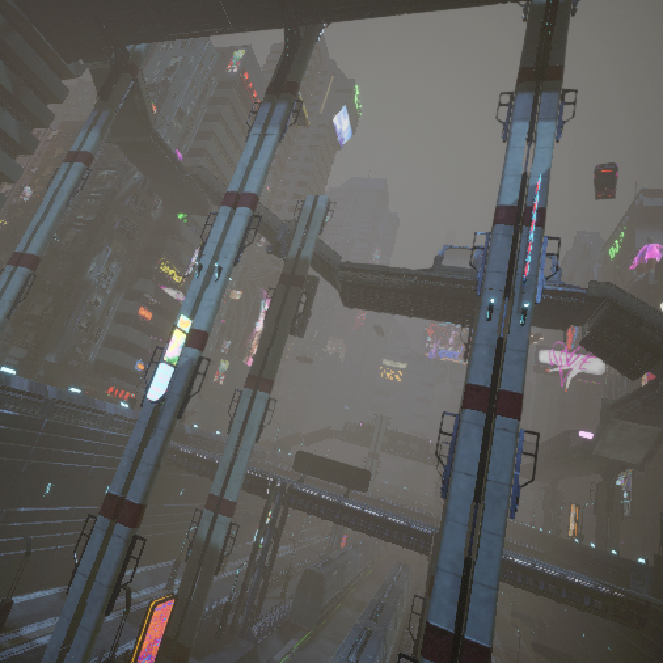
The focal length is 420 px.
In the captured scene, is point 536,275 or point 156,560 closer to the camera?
point 536,275

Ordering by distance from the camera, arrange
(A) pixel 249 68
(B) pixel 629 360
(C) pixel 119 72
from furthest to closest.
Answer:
(A) pixel 249 68 > (C) pixel 119 72 > (B) pixel 629 360

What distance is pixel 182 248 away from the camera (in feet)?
174

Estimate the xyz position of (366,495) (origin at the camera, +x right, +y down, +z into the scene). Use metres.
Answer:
(4.74, 24.03, 62.61)

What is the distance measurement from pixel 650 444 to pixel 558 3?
41.2 m

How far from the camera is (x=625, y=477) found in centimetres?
6349

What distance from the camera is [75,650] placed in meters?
17.9

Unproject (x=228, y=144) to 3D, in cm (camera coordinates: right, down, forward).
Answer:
(-1493, -2670, 5828)

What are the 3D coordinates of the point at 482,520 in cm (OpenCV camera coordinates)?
(560, 711, 1647)

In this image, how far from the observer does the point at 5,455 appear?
83.4 feet

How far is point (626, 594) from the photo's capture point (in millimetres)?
28669

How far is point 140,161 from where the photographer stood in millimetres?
42279

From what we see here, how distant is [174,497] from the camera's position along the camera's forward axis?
4432 cm

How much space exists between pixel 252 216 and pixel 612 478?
161ft

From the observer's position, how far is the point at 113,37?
103ft

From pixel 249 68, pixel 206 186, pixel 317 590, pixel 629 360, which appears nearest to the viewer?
pixel 629 360

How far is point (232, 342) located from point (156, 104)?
128 feet

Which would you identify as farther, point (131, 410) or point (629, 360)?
point (131, 410)

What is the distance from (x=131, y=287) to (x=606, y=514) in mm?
59417

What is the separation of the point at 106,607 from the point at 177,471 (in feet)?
84.9

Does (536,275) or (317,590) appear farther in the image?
(317,590)

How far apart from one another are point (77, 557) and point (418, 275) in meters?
35.5

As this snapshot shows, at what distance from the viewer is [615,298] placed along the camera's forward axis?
3017 cm
